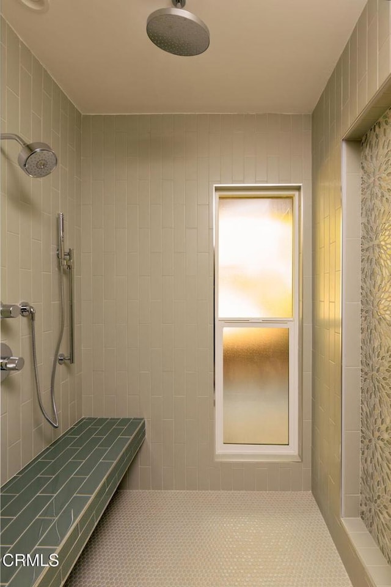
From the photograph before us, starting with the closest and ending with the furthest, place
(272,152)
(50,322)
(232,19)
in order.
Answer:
(232,19), (50,322), (272,152)

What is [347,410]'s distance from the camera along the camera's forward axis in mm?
1797

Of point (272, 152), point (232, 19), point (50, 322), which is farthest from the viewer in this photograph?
point (272, 152)

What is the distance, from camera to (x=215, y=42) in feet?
5.76

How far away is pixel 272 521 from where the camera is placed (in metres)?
2.14

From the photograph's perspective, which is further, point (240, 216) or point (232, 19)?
point (240, 216)

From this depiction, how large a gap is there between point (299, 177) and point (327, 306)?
90cm

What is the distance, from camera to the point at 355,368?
70.7 inches

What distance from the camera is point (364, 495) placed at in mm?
1767

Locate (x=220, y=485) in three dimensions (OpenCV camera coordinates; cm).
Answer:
(16, 124, 247)

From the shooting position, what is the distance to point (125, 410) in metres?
2.51

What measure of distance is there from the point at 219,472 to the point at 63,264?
1.63m

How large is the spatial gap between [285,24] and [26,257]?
5.09 ft

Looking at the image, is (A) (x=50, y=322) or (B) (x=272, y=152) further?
(B) (x=272, y=152)

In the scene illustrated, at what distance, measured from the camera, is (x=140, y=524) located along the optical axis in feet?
6.93

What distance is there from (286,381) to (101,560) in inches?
57.3

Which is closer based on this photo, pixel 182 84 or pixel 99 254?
pixel 182 84

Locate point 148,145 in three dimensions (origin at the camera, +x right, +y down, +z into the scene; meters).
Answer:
(-0.31, -0.96, 2.48)

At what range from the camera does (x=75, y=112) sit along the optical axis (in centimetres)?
239

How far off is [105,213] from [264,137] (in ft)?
3.74

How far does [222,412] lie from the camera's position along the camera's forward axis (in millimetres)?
2566

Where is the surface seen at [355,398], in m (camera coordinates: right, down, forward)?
(0.75, 0.49, 1.79)

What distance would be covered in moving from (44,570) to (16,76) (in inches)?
75.3
